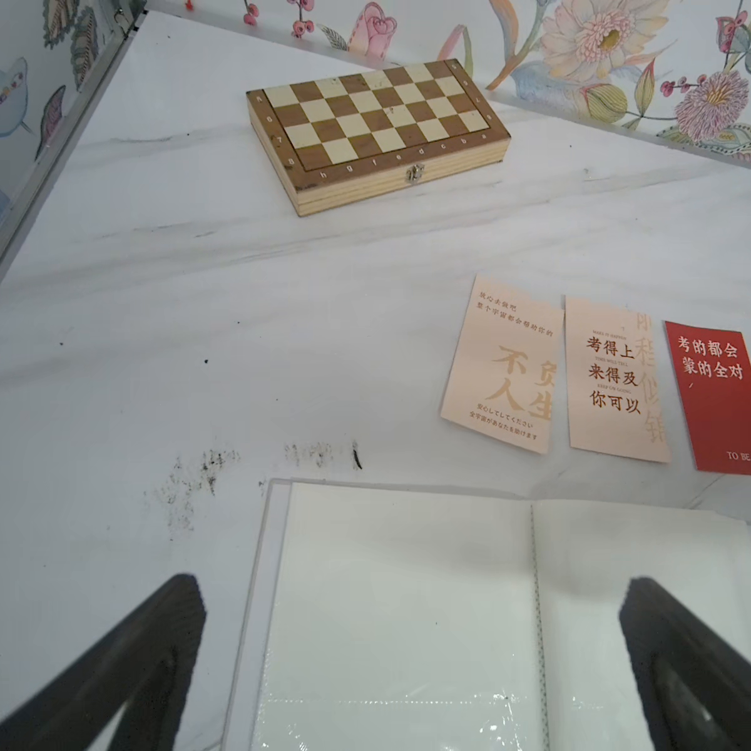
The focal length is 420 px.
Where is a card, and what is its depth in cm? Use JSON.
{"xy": [616, 418], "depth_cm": 37.4}
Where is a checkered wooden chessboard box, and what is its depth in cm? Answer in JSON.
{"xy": [357, 136], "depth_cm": 39.7}
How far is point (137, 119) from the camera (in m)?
0.388
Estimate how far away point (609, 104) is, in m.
0.560
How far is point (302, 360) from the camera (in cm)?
33.3
